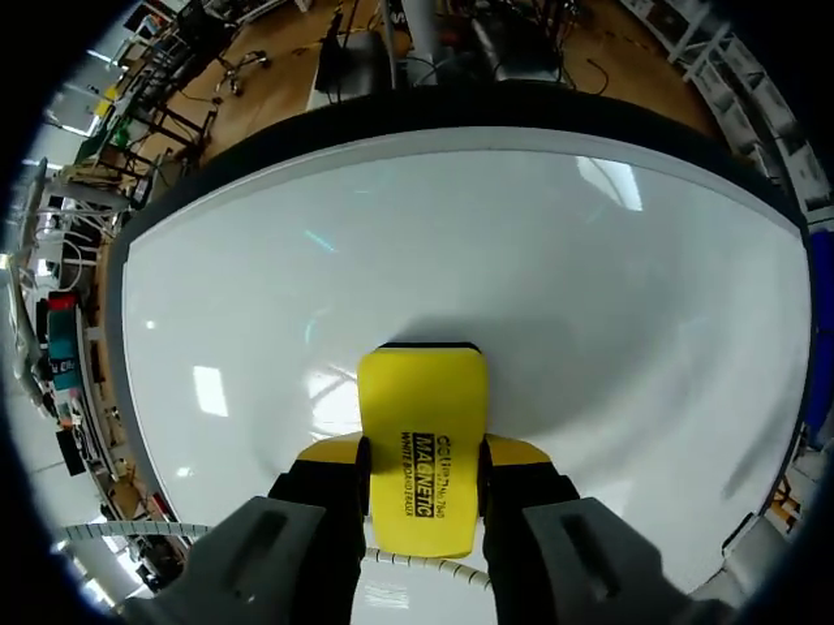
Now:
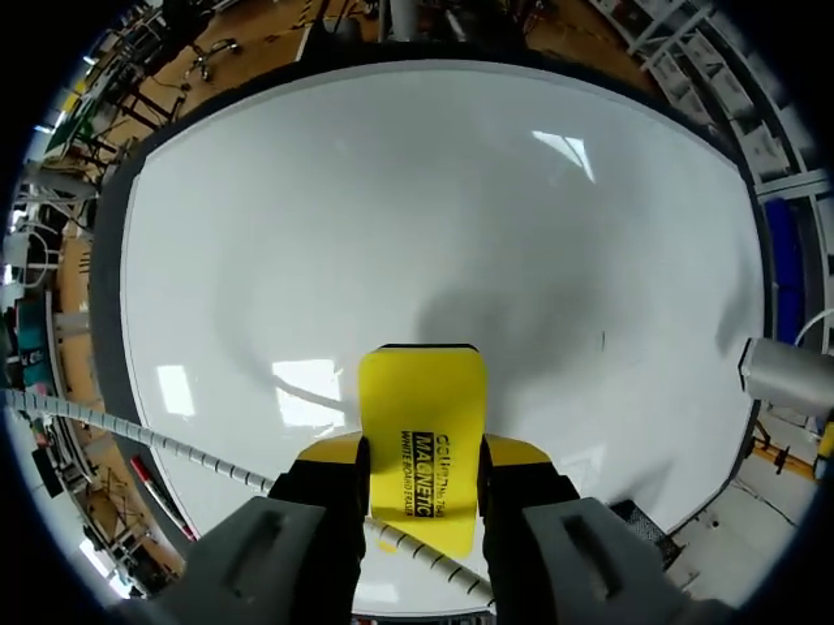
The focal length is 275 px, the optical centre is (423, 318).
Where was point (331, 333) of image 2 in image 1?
hidden
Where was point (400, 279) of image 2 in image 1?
hidden
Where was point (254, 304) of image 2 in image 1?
[219, 449]
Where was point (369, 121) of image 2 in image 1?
[282, 275]
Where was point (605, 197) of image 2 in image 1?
[611, 382]
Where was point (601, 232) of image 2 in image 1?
[586, 437]
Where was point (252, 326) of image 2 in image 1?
[221, 463]
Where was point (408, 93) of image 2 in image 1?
[328, 220]
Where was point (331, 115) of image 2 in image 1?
[248, 258]
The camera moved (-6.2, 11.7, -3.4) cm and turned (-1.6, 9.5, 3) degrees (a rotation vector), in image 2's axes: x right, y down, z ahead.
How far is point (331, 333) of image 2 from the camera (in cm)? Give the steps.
Same point in image 1: hidden, so can't triangulate
Estimated depth ≈ 16.4 cm
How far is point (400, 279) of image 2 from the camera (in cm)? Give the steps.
Same point in image 1: hidden, so can't triangulate
Estimated depth ≈ 16.2 cm
